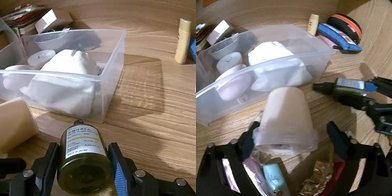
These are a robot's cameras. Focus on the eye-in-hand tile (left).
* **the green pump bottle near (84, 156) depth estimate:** 9 centimeters
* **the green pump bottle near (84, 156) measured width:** 3 centimeters
